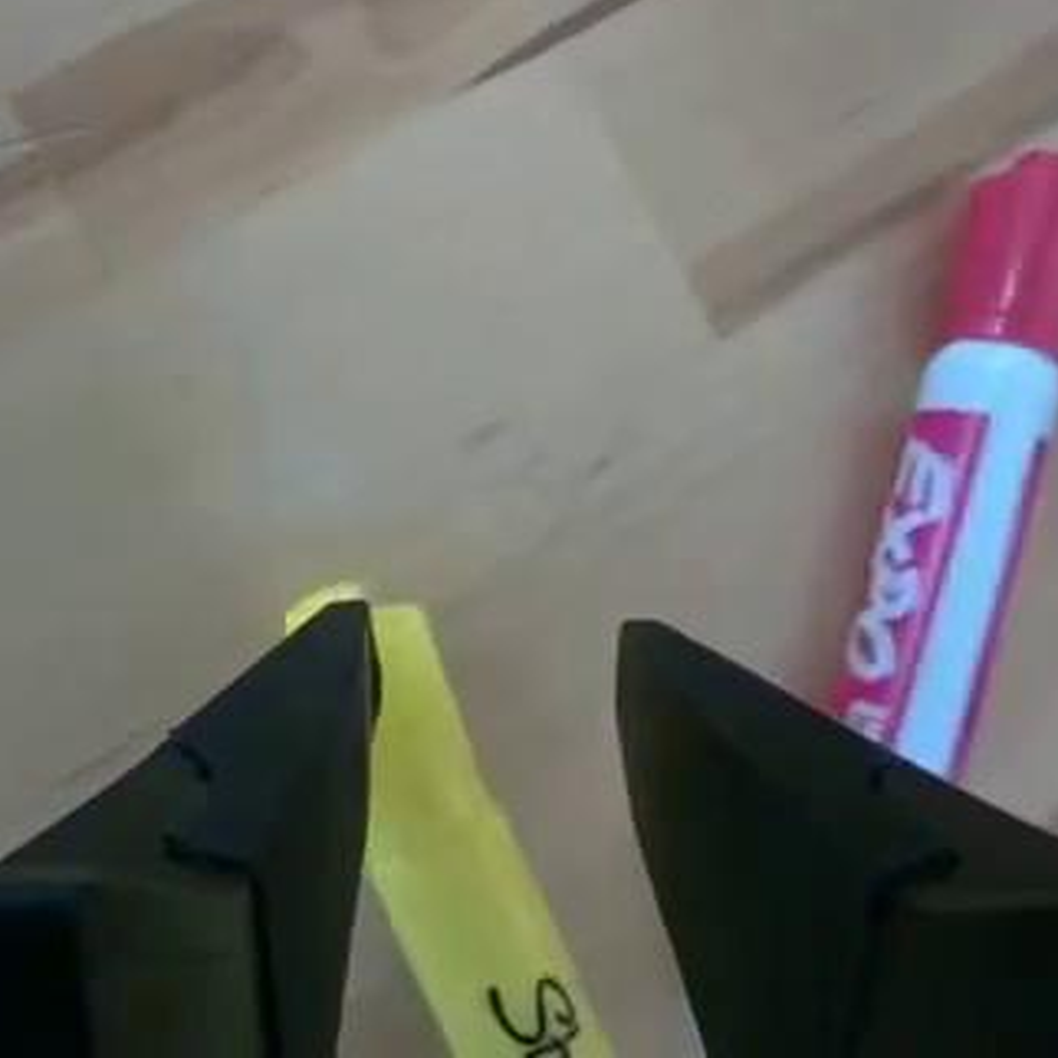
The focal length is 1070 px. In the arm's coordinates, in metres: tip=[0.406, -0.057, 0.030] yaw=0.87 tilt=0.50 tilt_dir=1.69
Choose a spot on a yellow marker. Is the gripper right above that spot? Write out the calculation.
Yellow marker: at (455, 832)
Where the gripper would land: (447, 643)
Offset right in the image ≈ -0.002 m
Offset up in the image ≈ -0.019 m
Image right, in the arm's axes = (cos(yaw), sin(yaw)) = (cos(0.87), sin(0.87)) = (0.645, 0.764)
Image up, in the arm's axes = (-sin(yaw), cos(yaw)) = (-0.764, 0.645)
Move = offset right × image right + offset up × image up = -0.002 × (0.645, 0.764) + (-0.019) × (-0.764, 0.645) = (0.013, -0.014) m
Goal = tip + move = (0.406, -0.057) + (0.013, -0.014) = (0.419, -0.071) m
Distance to move = √(0.013² + (-0.014)²) = 0.019 m
Lined up (within 0.02 m)? 0.019 < 0.02, so yes
